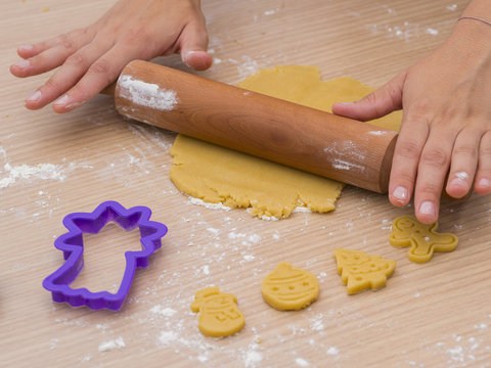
The plastic cookie cutter at pixel (x=78, y=248) is roughly 0.06 m across.
The yellow dough at pixel (x=260, y=173) is roughly 0.15 m across.
The plastic cookie cutter at pixel (x=78, y=248) is at a depth of 0.69 m.
